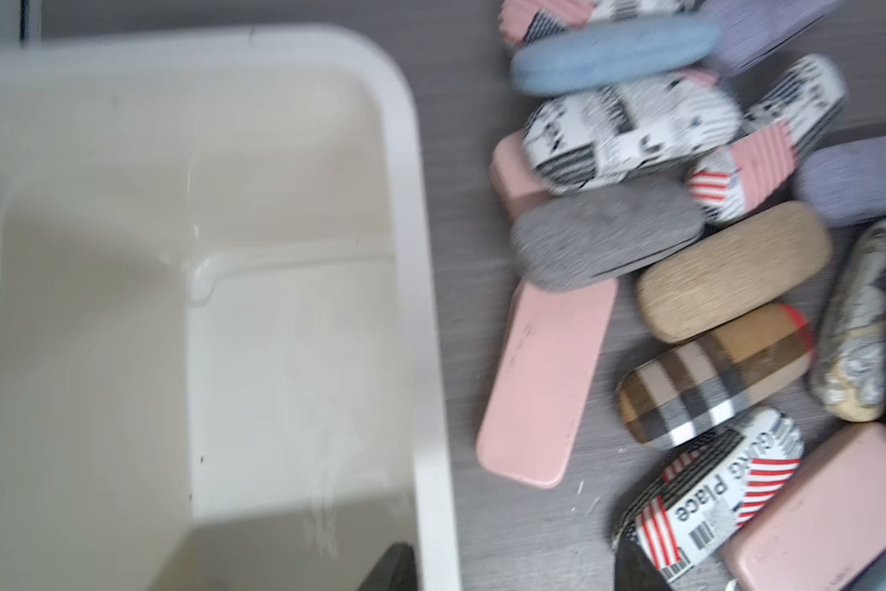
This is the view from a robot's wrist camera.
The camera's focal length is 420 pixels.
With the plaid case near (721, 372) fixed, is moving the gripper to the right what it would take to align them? Yes.
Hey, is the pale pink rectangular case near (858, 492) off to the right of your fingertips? Yes.
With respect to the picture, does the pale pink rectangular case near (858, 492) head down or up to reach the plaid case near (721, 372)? Up.
